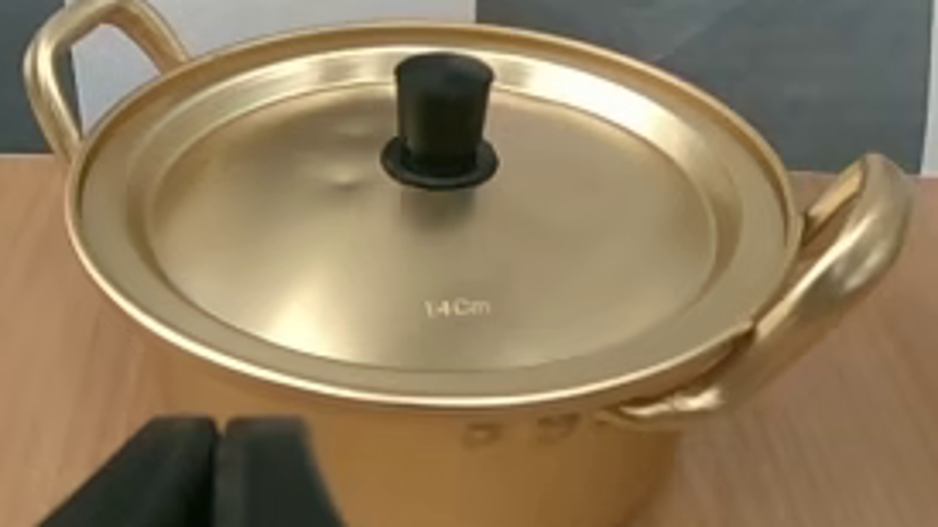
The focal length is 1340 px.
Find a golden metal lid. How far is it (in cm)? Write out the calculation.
Location: (244, 220)
Edge pixels: (70, 187), (794, 243)
Apparent size = √((794 - 70)² + (243 - 187)²) = 726 px
Physical size ≈ 16.7 cm
Depth = focal length · physical size / apparent size = 1340 · 16.7 / 726 = 30.8 cm
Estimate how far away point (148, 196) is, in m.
0.326
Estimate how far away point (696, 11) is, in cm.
45.6
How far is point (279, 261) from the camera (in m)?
0.296
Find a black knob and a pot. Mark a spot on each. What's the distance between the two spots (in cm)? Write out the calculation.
Black knob: pixel (439, 152), depth ≈ 31.9 cm
Pot: pixel (494, 254), depth ≈ 29.6 cm
Gap in the image plane ≈ 2.5 cm
Depth gap = 31.9 - 29.6 = 2.3 cm
Straight-line distance = √(gap in the image plane² + depth gap²) = √(2.5² + 2.3²) = 3.4 cm
